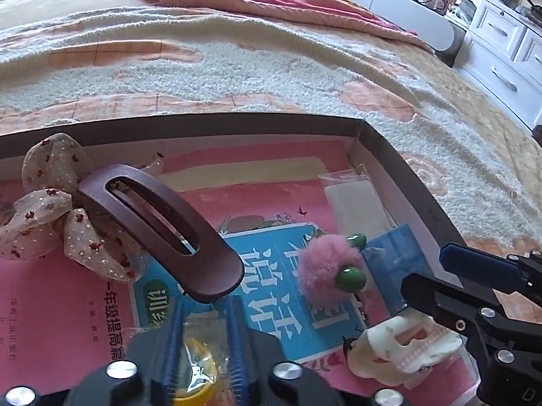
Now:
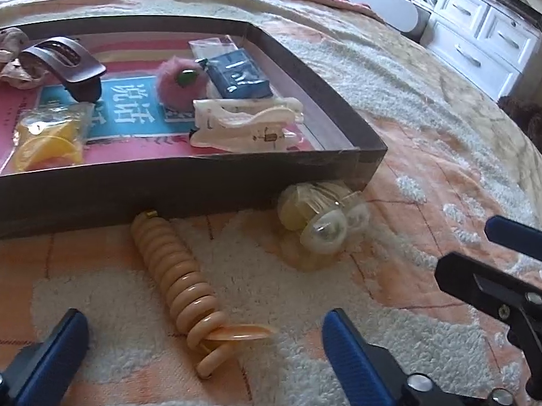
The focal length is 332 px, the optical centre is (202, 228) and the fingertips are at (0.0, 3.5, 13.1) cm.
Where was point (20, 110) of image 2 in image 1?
[109, 311]
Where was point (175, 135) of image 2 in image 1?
[330, 353]
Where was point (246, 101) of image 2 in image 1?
[414, 317]
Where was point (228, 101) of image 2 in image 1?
[396, 322]
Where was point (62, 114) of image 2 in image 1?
[189, 344]
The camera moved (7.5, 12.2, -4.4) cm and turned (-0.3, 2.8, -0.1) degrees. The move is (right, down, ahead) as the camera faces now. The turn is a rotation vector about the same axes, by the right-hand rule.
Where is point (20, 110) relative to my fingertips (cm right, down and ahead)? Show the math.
Match in image 1: (109, 311)
Lens distortion: too large to triangulate
Depth by eye ≈ 19.8 cm
Right of the camera ≈ -12.9 cm
Down from the camera ≈ -8.3 cm
Offset = (right, down, depth) - fingertips = (-12.9, -8.3, 19.8) - (0.0, 3.5, 13.1) = (-12.9, -11.8, 6.7) cm
Between the fingers? no
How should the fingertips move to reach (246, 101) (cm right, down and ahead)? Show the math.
Match in image 1: (414, 317)
Lens distortion: too large to triangulate
Depth by eye ≈ 18.8 cm
Right of the camera ≈ 2.7 cm
Down from the camera ≈ -7.7 cm
Offset = (right, down, depth) - fingertips = (2.7, -7.7, 18.8) - (0.0, 3.5, 13.1) = (2.7, -11.2, 5.7) cm
Between the fingers? no
